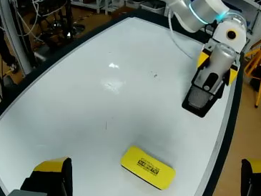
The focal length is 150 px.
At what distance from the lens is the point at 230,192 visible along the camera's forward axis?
826 mm

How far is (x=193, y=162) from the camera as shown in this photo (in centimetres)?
30.1

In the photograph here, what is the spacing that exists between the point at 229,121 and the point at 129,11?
2.23 m

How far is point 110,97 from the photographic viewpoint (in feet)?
1.35

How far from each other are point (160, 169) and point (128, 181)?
0.07 m

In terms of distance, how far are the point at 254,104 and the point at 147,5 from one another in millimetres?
1962

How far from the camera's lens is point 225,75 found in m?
0.27

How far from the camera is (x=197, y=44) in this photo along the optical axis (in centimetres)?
58.2

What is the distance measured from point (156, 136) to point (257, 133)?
1478mm

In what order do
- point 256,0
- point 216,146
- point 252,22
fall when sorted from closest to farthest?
point 216,146
point 256,0
point 252,22

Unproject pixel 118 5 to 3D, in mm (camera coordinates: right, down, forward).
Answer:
(-265, -1545, 2198)

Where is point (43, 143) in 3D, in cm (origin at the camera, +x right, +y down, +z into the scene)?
(-22.7, 11.3, 32.7)

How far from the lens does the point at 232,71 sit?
10.13 inches

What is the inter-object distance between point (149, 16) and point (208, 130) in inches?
26.38

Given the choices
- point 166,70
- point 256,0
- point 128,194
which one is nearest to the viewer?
point 128,194

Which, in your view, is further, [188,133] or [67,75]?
[67,75]

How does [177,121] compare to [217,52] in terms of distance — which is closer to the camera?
[217,52]

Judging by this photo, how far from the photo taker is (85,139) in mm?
339

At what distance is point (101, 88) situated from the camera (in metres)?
0.43

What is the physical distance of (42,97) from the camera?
410 mm

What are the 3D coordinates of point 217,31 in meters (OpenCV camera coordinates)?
(0.205, -0.163, 0.295)

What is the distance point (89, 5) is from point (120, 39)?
2570mm

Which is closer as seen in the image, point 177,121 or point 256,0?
point 177,121
